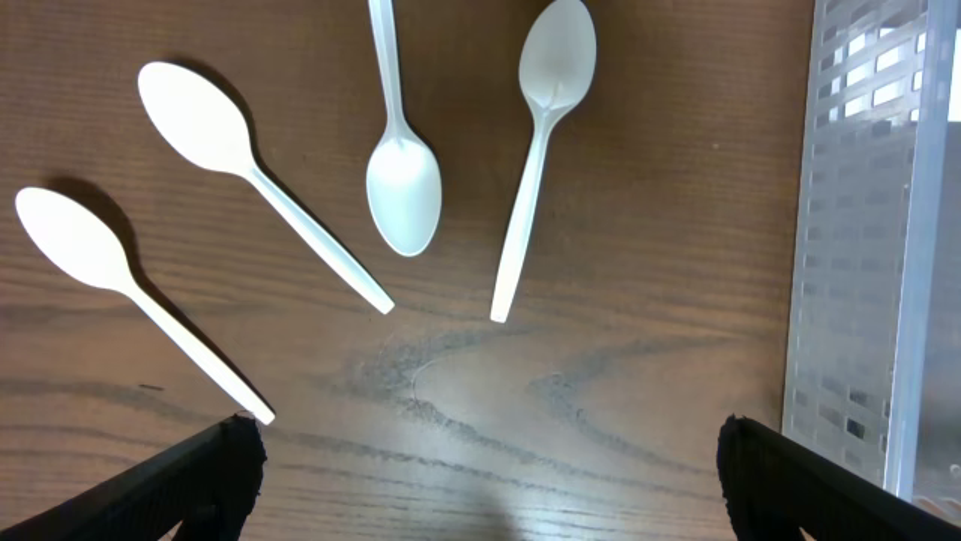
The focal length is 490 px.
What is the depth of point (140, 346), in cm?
26.2
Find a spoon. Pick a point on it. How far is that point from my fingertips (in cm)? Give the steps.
Where the fingertips would meet: pixel (479, 443), depth: about 9.5 cm
Spoon: pixel (195, 114), depth: about 24.5 cm
Ahead = object depth - fingertip depth = 24.5 - 9.5 = 15.0 cm
Right of the fingertips: about -14.5 cm
Down from the fingertips: about -11.3 cm
Distance = sqrt(ahead^2 + right^2 + down^2) = sqrt(15.0^2 + (-14.5)^2 + (-11.3)^2) = 23.7 cm
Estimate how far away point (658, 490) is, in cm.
26.0
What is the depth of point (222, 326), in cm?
26.0
